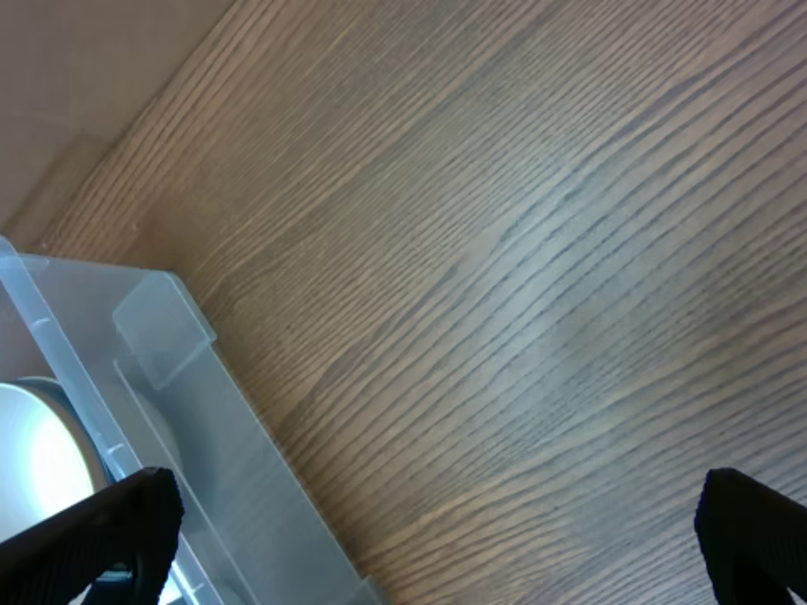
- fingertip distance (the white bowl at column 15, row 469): 42.4 centimetres
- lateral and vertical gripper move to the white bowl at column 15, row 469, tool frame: left: 29.8 centimetres, down: 19.9 centimetres
